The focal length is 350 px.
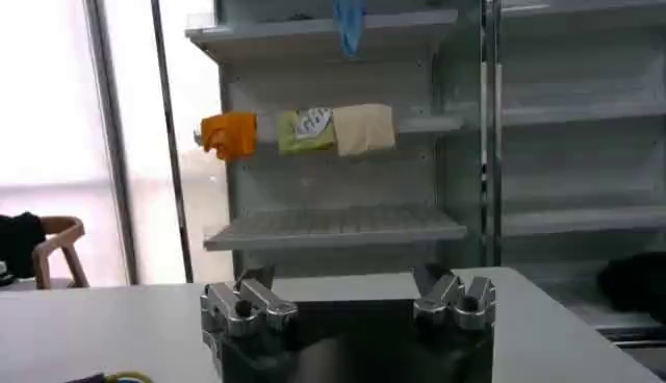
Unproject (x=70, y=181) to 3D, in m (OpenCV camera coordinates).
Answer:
(-1.440, -0.090, 1.840)

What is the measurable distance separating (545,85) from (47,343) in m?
1.720

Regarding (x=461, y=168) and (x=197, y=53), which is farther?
(x=197, y=53)

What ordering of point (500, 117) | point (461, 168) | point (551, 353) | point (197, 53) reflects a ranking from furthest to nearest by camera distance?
point (197, 53) > point (461, 168) > point (500, 117) > point (551, 353)

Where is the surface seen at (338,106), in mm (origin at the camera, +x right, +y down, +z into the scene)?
(7, -397, 1497)

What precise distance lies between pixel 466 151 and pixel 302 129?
0.561 metres

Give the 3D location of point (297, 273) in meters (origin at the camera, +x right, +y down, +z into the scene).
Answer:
(-0.179, 0.334, 1.544)

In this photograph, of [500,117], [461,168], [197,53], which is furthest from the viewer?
[197,53]

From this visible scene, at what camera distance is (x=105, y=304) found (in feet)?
1.896

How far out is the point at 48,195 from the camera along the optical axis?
1.860m

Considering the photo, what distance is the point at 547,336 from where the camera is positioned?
0.413 meters

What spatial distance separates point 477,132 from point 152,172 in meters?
1.575

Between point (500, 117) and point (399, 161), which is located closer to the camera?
point (500, 117)

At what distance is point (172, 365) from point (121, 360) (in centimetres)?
7.5

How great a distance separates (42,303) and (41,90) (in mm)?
1715

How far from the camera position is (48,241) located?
137.2 centimetres

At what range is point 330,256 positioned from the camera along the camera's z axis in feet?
5.001

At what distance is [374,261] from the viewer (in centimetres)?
151.7

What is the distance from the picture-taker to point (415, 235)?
1139 millimetres

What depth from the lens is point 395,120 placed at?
44.11 inches

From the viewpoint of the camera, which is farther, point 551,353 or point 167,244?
point 167,244

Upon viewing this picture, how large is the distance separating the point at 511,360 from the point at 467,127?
0.872 metres

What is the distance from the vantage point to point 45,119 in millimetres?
1792
